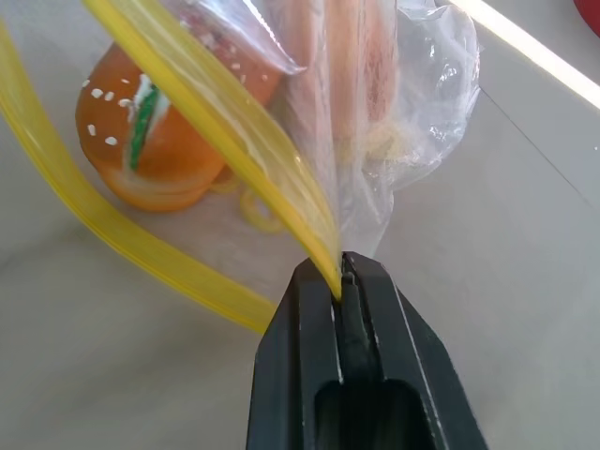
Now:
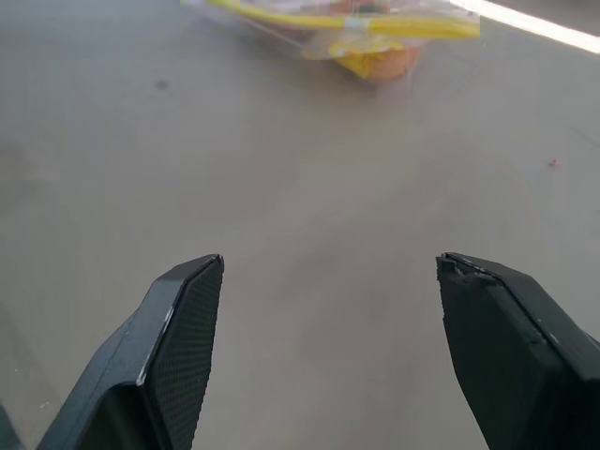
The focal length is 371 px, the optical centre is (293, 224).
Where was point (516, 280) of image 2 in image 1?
on the gripper
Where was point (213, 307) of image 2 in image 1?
on the gripper
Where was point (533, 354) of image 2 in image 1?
on the gripper
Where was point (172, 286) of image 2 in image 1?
on the gripper
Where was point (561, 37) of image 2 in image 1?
out of view
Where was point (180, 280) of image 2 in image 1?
on the gripper
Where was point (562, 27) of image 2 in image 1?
out of view
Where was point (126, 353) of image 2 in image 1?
on the gripper
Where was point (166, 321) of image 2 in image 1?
on the gripper
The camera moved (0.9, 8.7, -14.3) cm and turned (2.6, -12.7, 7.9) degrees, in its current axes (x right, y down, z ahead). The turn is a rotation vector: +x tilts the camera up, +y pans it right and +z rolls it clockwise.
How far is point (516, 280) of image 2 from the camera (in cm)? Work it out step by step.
Match in image 1: it moves with the camera, so can't triangulate
Depth ≈ 7.2 cm
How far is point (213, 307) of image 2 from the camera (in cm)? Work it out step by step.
Match in image 1: it moves with the camera, so can't triangulate
Depth ≈ 9.2 cm
